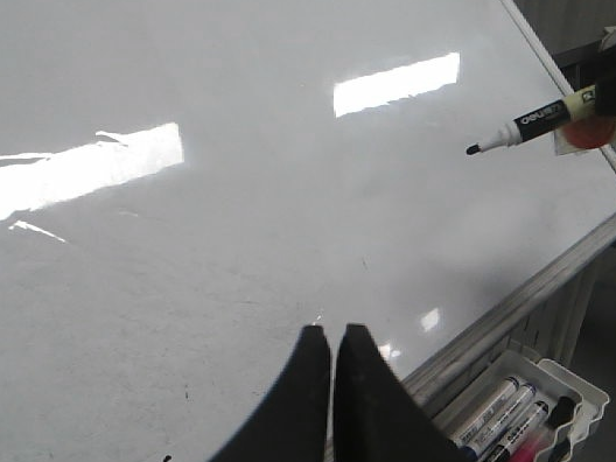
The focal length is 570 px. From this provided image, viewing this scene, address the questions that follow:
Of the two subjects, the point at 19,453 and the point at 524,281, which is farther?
the point at 524,281

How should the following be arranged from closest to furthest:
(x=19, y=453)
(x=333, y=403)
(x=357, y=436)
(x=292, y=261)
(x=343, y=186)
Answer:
(x=357, y=436), (x=333, y=403), (x=19, y=453), (x=292, y=261), (x=343, y=186)

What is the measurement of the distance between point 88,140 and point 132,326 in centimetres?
10.0

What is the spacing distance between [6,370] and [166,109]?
0.159 m

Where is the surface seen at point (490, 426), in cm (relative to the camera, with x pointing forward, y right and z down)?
(53.6, 16.8, 18.0)

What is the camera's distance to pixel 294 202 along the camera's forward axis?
0.358 meters

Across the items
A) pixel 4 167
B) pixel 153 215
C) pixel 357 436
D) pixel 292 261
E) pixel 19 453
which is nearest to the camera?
pixel 357 436

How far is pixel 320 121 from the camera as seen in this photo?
395 mm

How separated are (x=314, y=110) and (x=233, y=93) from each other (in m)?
0.060

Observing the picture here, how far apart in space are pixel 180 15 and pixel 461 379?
29.4 cm

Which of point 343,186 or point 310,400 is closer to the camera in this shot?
point 310,400

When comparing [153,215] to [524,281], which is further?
[524,281]

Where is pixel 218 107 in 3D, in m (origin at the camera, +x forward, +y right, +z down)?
(0.355, -0.055, -0.076)

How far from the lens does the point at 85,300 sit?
278 mm

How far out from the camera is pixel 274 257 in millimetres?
337

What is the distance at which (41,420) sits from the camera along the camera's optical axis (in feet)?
0.833

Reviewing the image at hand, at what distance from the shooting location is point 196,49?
0.362m

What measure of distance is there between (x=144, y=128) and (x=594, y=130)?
25.3 cm

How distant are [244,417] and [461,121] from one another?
310 millimetres

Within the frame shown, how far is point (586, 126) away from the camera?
31.8 centimetres

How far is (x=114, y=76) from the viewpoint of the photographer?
32.5 cm

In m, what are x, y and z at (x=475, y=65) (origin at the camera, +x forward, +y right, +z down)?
(0.529, 0.157, -0.155)

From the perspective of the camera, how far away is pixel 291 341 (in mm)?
322
